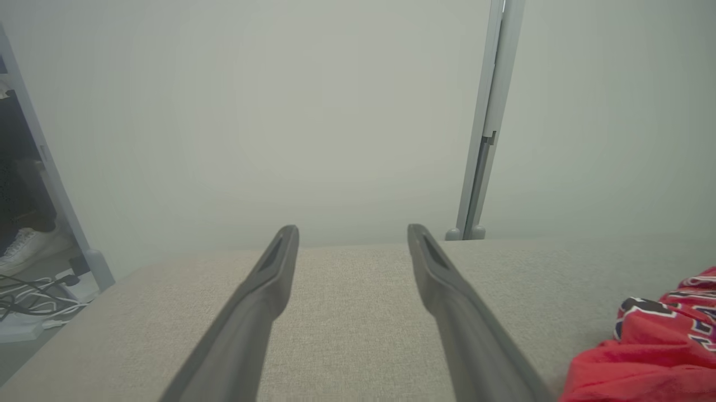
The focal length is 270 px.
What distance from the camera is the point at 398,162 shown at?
0.678 m

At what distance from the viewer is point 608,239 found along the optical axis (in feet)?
1.561

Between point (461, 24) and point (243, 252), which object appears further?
point (461, 24)

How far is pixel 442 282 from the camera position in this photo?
0.250 feet

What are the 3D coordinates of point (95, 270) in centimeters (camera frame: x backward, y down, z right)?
(-70.6, 15.4, -69.9)

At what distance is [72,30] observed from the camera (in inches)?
19.34

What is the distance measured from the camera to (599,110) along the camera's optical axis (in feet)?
2.176

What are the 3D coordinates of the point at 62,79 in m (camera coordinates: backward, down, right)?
(-0.522, -0.273, -0.599)

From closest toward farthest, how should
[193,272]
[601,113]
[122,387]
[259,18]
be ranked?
[122,387]
[193,272]
[259,18]
[601,113]

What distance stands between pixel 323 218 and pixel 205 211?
11.49 inches

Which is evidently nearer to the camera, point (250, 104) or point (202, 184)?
point (250, 104)

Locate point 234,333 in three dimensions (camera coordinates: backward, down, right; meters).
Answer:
(-0.061, 0.027, -0.028)

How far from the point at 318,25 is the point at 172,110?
14.02 inches

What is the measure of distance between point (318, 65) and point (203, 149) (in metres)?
0.317

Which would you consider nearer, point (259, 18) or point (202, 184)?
point (259, 18)

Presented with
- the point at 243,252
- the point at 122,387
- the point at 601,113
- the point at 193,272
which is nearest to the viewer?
the point at 122,387

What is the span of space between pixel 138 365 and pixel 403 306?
268 millimetres

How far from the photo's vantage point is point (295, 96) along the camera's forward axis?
0.593 metres

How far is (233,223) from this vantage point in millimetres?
697

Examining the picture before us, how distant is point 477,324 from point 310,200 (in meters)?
0.649

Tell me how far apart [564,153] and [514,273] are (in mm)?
533

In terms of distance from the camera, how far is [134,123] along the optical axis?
576 millimetres

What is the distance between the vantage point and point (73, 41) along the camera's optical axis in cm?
49.9
